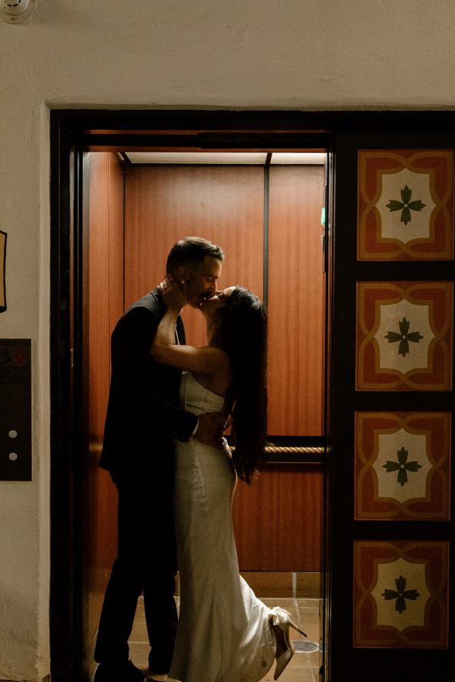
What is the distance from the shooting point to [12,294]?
8.70 feet

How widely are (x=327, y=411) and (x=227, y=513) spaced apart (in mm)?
651

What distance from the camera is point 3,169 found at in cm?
264

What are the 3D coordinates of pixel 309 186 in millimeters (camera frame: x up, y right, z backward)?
(980, 517, -4750)

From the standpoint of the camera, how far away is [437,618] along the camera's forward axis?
280 cm

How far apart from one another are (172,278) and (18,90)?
1036 mm

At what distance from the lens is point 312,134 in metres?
2.86

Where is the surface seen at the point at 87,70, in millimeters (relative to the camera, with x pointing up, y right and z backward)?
(958, -496, -2627)

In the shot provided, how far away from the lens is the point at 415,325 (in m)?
2.80

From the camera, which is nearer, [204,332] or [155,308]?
[155,308]

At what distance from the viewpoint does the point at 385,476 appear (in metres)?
2.80

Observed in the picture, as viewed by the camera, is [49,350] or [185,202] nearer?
[49,350]

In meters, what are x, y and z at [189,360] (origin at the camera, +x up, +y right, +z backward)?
(-0.08, -0.16, -3.10)

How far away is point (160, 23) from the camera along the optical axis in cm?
263

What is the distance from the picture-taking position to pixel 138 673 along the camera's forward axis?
3091 millimetres

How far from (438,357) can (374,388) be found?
0.26 metres

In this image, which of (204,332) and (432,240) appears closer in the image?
(432,240)

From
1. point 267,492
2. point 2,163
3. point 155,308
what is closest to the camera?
point 2,163

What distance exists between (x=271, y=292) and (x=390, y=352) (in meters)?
2.01

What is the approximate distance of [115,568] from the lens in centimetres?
314

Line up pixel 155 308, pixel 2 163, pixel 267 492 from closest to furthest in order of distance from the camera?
pixel 2 163
pixel 155 308
pixel 267 492

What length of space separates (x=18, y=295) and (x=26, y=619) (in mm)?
1190

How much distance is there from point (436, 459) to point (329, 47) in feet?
5.10
